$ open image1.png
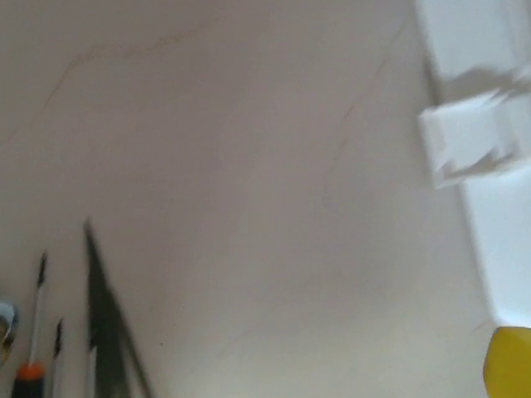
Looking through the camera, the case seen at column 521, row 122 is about twenty-eight centimetres away.
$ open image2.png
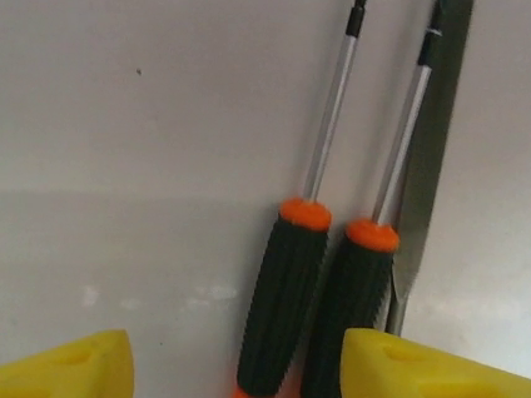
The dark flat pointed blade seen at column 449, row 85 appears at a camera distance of eleven centimetres.
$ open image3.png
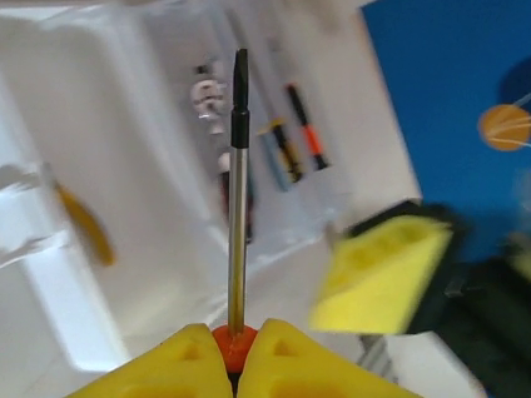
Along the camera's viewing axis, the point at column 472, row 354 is twenty-two centimetres out.
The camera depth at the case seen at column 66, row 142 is thirty-nine centimetres.
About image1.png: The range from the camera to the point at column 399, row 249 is thirty-one centimetres.
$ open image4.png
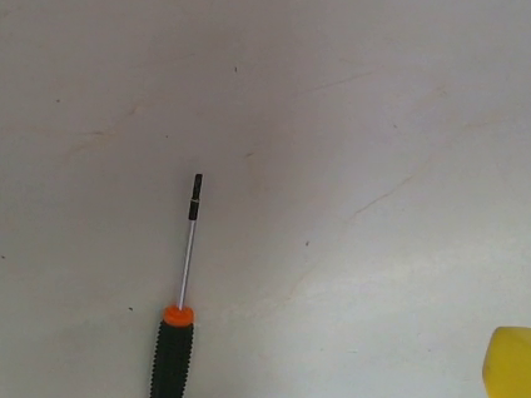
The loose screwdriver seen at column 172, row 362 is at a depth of eighteen centimetres.
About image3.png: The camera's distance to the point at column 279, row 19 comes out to fifty centimetres.
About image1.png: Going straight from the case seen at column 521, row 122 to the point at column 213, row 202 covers eighteen centimetres.
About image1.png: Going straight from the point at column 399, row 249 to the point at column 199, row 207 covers thirteen centimetres.
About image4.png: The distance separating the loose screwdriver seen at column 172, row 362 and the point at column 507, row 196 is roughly fourteen centimetres.
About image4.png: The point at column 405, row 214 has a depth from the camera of eighteen centimetres.
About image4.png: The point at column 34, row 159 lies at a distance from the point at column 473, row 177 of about sixteen centimetres.
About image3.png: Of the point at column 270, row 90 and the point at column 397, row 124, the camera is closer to the point at column 270, row 90.
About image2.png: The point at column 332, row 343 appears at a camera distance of eleven centimetres.
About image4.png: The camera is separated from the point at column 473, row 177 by eighteen centimetres.
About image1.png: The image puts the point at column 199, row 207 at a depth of twenty-six centimetres.
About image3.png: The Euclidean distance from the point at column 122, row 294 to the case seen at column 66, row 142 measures thirteen centimetres.
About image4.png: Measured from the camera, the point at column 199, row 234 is eighteen centimetres away.
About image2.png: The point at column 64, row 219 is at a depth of eleven centimetres.
